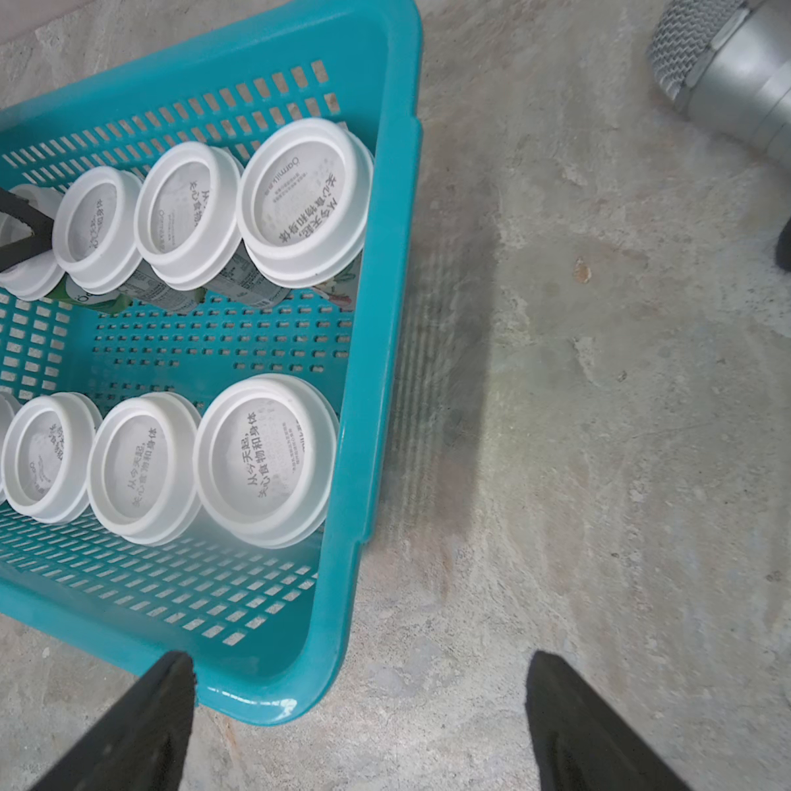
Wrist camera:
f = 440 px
Question: sideways and vertical correction to aim the gripper at the silver microphone at <754, 67> (m)?
Answer: It needs 0.154 m to the right and 0.125 m up.

Question: how much further forward from the fingertips to the yogurt cup at <310, 171>
Answer in m.
Answer: 0.179 m from the fingertips.

Question: Does the teal basket at <248, 608> lie left or right of the jaws?
Answer: Easy: left.

